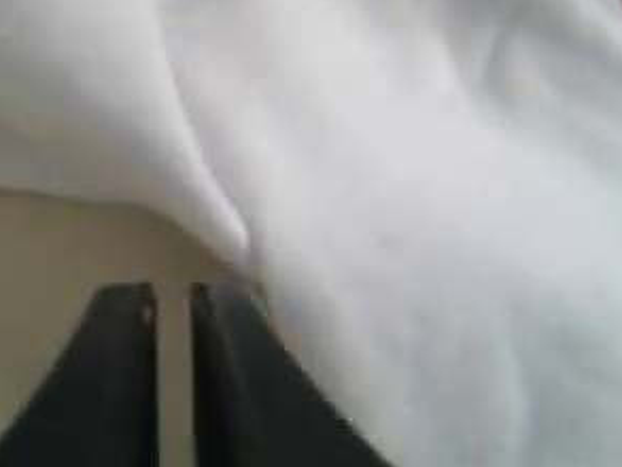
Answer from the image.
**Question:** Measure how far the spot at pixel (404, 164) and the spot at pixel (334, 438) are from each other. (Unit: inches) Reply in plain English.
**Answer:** Somewhere around 4.4 inches.

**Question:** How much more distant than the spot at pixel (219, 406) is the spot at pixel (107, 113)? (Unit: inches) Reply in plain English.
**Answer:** The spot at pixel (107, 113) is farther by 2.2 inches.

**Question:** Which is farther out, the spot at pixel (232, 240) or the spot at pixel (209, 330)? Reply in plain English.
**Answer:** The spot at pixel (232, 240) is the more distant one.

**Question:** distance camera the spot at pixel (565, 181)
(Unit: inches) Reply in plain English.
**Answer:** It's roughly 8.0 inches from the lens.

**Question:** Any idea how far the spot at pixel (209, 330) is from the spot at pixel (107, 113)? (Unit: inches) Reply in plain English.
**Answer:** Around 2.2 inches, point to point.

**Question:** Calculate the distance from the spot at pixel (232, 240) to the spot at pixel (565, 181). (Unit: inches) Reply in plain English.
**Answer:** Estimated: 2.8 inches.

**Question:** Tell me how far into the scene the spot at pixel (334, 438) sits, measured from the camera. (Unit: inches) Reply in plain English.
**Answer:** Its depth is about 3.4 inches.

